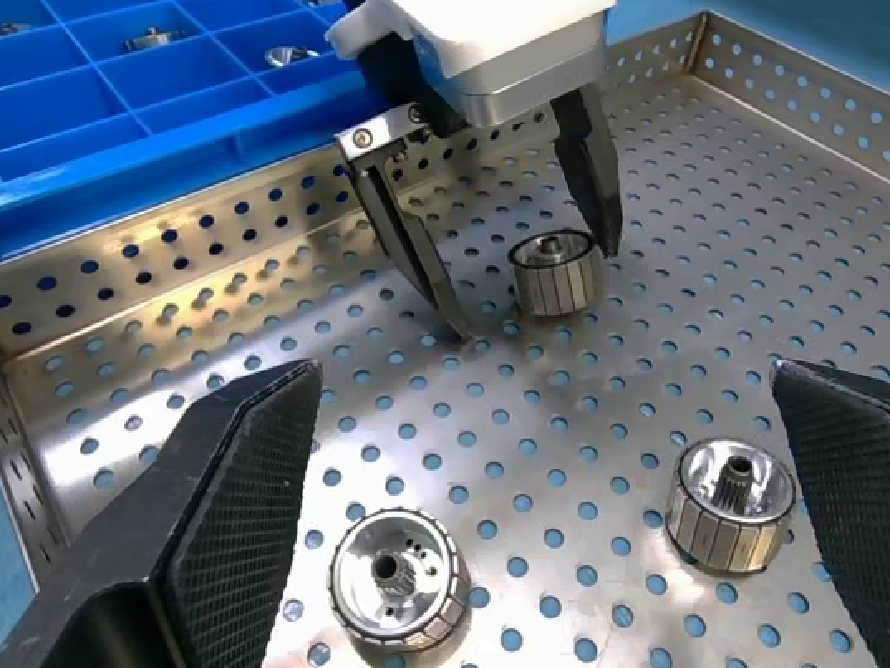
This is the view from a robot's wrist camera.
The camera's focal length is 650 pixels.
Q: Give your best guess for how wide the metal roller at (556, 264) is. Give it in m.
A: About 0.033 meters, judging by the image.
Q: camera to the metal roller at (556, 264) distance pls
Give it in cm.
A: Depth: 24.6 centimeters.
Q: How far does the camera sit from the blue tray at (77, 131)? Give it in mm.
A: Maybe 264 millimeters.
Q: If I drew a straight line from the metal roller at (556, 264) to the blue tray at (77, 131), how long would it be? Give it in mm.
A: 202 millimeters or so.
